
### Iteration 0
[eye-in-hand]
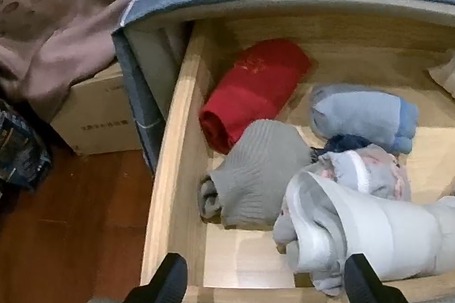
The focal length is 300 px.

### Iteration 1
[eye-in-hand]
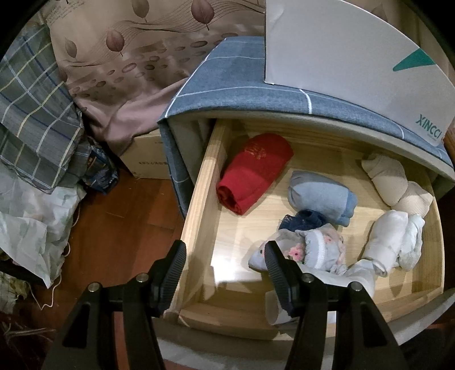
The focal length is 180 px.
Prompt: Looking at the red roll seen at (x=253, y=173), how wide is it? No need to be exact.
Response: 0.06m

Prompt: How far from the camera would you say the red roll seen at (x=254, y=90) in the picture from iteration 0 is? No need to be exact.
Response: 0.25m

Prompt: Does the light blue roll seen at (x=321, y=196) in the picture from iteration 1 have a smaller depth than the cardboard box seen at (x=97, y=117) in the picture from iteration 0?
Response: yes

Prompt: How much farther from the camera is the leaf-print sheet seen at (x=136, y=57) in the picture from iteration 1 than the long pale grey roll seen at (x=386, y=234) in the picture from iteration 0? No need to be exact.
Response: 0.23m

